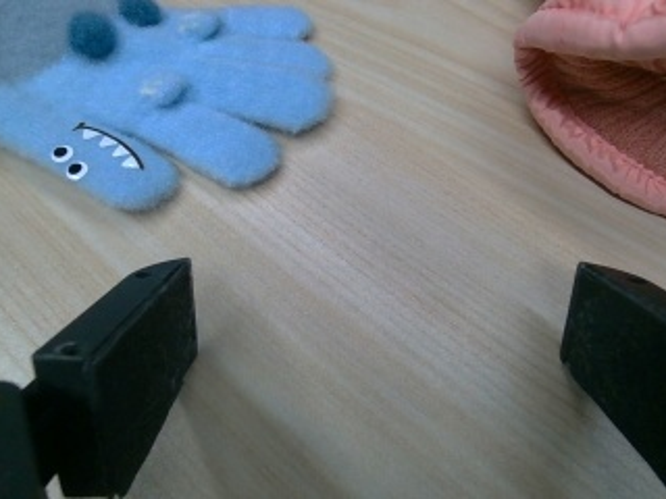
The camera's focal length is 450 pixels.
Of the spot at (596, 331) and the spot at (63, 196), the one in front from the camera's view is the spot at (596, 331).
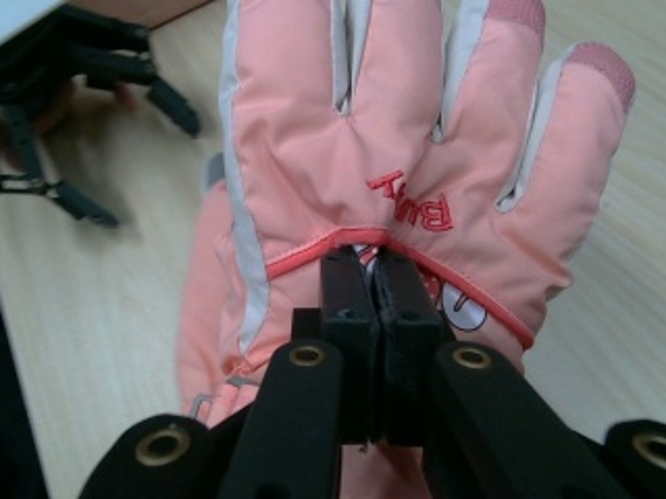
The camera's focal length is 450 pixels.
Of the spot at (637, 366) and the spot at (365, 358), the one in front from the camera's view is the spot at (365, 358).
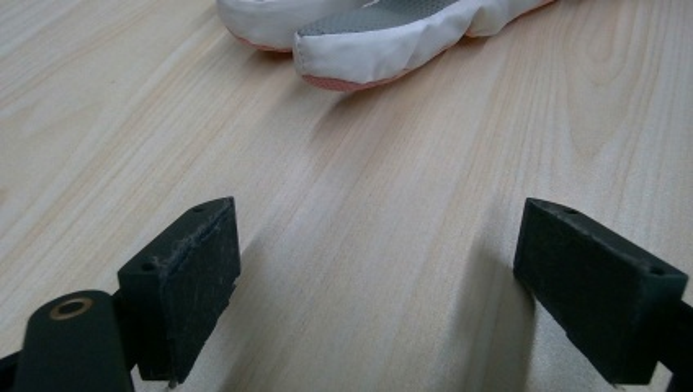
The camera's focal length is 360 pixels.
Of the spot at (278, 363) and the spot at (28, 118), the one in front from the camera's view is the spot at (278, 363).
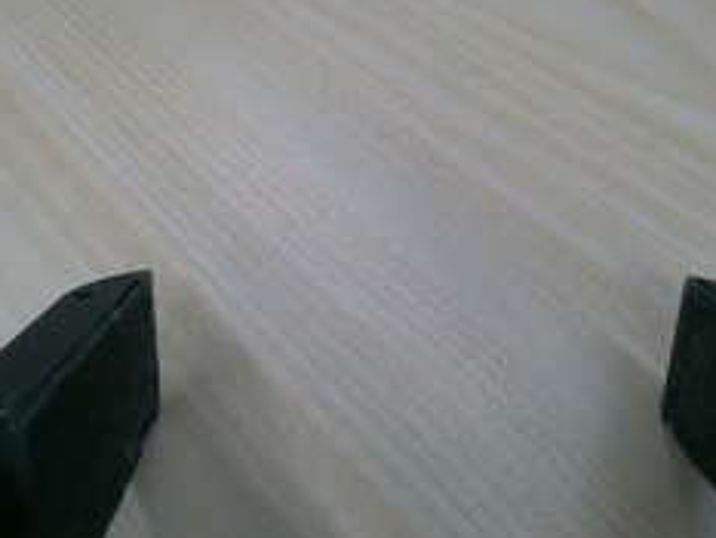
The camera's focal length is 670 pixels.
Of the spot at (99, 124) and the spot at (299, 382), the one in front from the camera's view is the spot at (299, 382).
